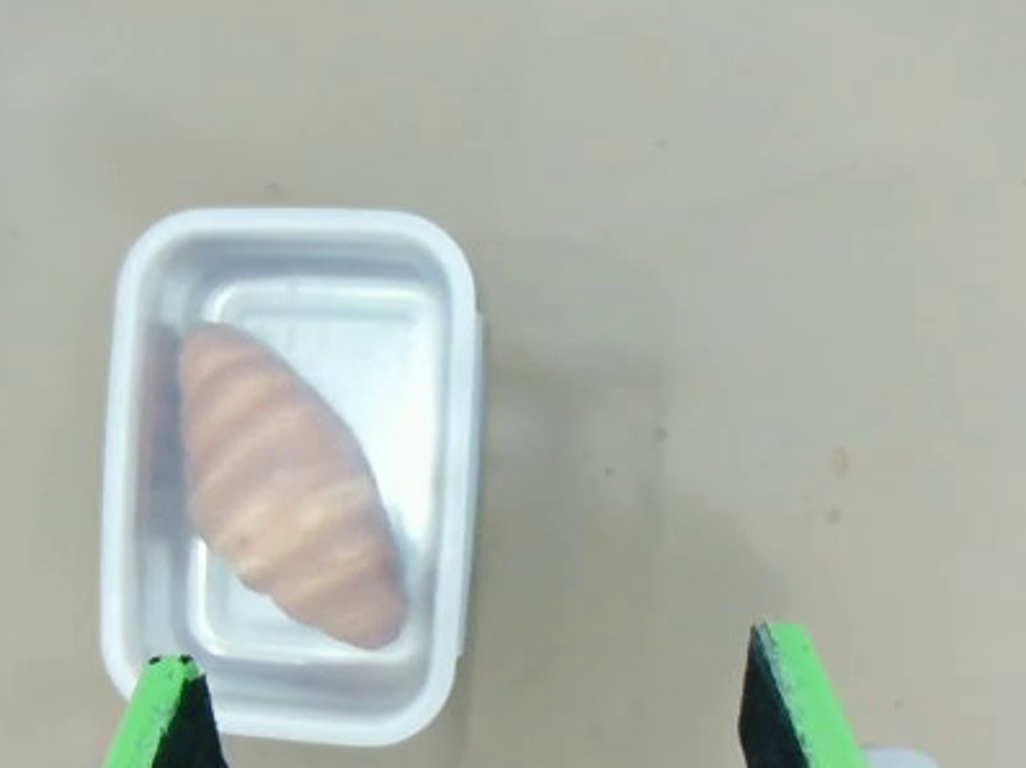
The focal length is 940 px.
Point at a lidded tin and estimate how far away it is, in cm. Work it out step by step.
Position in the image: (295, 470)
Opposite edges: (276, 735), (305, 212)
Apparent size = sqrt((305 - 276)^2 + (735 - 212)^2) = 524 px
True size: about 20.8 cm
Distance from the camera = focal length * true size / apparent size = 940 * 20.8 / 524 = 37.3 cm
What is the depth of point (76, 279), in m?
0.393
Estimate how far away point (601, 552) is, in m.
0.384
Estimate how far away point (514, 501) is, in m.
0.385
